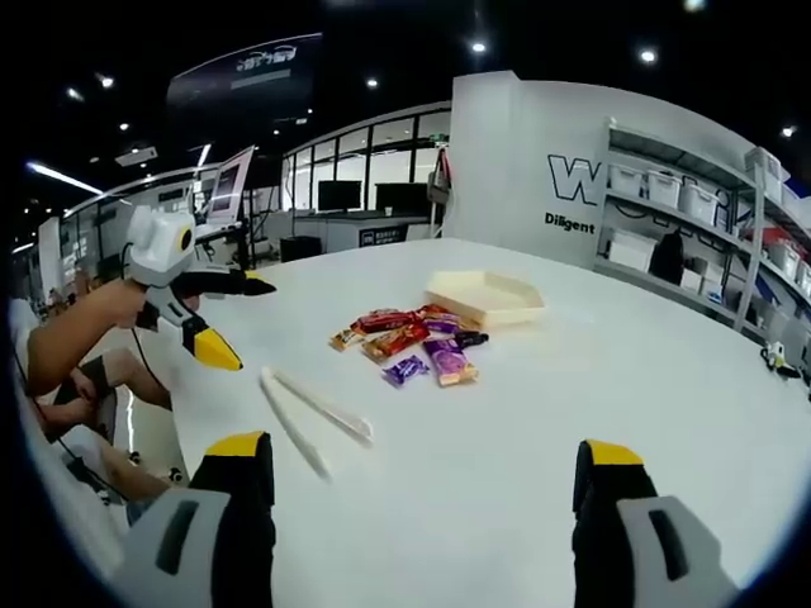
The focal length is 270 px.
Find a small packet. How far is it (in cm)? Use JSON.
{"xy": [412, 366], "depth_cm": 26.6}
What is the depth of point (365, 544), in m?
0.110
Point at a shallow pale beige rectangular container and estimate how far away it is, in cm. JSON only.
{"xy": [491, 298], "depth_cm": 46.8}
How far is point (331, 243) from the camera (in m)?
2.272
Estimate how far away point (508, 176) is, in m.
2.269
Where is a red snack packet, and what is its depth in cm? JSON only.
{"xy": [378, 348], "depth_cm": 29.2}
